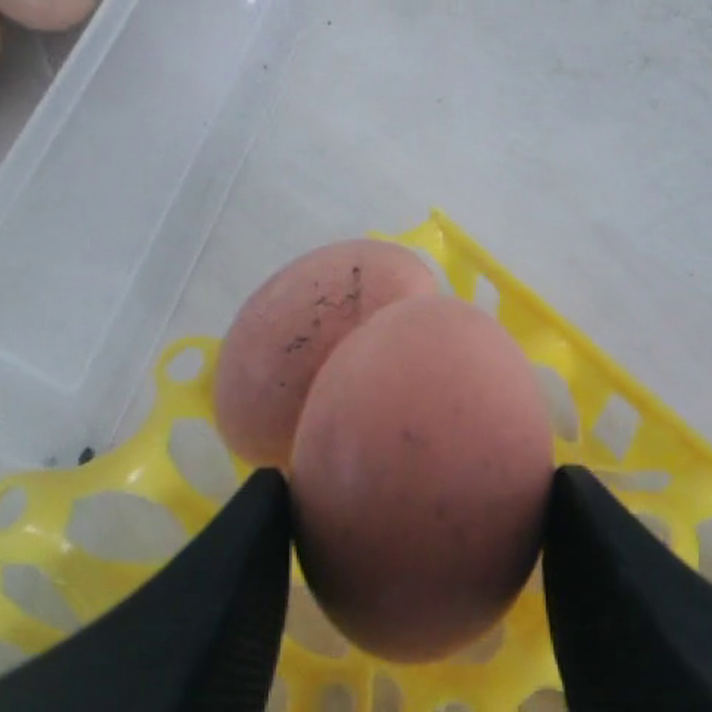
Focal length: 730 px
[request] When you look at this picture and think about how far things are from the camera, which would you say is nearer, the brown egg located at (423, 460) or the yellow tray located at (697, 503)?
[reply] brown egg
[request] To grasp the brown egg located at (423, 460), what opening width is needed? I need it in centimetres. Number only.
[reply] 3.9
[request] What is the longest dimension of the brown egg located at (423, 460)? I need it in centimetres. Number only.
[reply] 5.6
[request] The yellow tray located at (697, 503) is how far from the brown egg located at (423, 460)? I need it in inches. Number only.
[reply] 3.7
